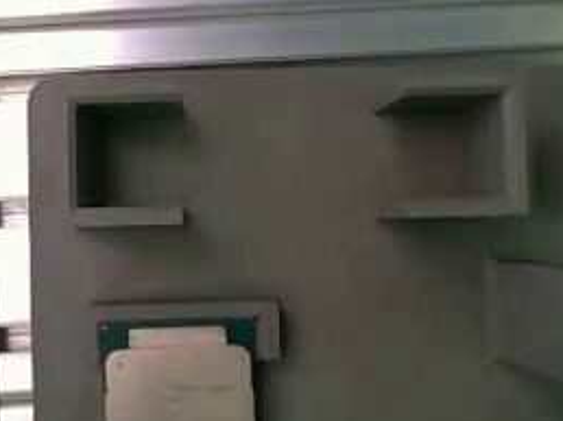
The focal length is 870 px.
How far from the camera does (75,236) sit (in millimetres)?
266

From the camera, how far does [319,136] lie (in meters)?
0.274

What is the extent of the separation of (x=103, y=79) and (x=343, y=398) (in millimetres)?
125

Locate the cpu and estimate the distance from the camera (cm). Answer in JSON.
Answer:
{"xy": [182, 404], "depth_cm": 25.4}

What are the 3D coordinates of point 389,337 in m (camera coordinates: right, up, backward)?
(0.033, -0.039, -0.276)

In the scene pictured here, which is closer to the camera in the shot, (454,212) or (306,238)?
(454,212)

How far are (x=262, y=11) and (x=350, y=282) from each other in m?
0.091

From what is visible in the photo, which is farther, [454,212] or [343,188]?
[343,188]

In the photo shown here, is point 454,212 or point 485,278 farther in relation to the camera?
point 485,278

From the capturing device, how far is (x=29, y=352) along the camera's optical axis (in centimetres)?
27.0

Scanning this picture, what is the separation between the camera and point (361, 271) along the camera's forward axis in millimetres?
275

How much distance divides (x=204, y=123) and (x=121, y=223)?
5.5cm

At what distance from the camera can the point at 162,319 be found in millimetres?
256

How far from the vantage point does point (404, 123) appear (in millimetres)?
277

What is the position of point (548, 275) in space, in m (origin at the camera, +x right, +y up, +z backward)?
(0.071, -0.017, -0.238)

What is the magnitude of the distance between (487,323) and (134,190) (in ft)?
0.388

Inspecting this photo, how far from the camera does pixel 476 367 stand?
28.0 cm

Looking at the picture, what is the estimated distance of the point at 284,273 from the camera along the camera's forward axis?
0.273m
